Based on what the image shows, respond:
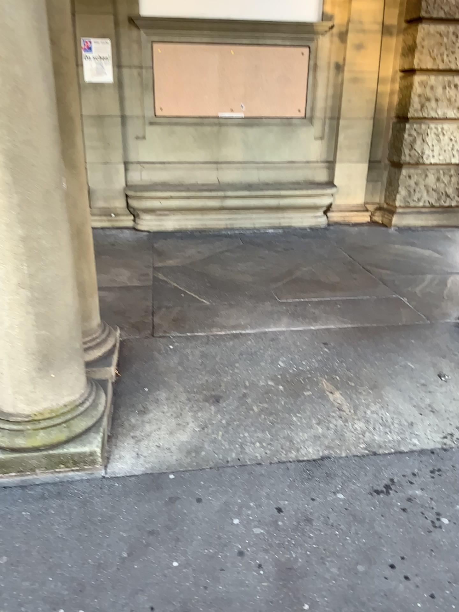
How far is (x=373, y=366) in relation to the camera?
3041 millimetres

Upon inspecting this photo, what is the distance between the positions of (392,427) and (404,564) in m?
0.79

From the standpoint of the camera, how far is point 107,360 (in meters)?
2.77

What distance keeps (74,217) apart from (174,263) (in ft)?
8.80

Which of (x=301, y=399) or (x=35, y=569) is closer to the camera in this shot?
(x=35, y=569)

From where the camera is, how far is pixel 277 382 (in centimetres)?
286

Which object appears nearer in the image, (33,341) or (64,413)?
(33,341)

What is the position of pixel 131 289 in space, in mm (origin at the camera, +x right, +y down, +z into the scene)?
(-806, -83, 4203)

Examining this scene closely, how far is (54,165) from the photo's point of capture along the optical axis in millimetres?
1866

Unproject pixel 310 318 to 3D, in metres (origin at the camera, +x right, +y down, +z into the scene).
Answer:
(0.59, 0.13, 3.65)

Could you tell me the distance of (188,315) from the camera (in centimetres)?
367

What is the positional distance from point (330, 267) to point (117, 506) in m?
3.31

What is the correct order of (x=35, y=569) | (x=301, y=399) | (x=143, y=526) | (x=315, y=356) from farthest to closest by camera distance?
(x=315, y=356) > (x=301, y=399) > (x=143, y=526) > (x=35, y=569)

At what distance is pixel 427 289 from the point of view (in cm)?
418

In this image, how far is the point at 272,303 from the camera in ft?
12.8

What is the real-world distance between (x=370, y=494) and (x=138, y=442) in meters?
1.05

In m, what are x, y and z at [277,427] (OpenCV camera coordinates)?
(0.24, 0.63, 2.49)

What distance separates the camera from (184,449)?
7.64 ft

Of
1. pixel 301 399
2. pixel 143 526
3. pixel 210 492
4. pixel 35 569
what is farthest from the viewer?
pixel 301 399

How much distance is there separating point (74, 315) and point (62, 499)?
74cm

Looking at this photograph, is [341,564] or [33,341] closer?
[341,564]

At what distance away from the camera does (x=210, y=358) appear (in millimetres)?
3096

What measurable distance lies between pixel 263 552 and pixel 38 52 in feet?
6.28
